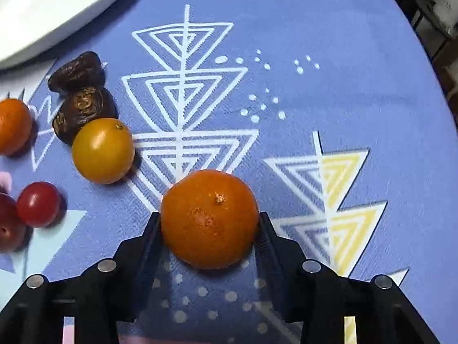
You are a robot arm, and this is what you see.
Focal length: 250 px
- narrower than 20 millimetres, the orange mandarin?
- no
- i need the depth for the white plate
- 152 millimetres
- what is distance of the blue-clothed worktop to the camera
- 200 millimetres
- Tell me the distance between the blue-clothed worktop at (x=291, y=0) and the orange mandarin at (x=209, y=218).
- 217 millimetres
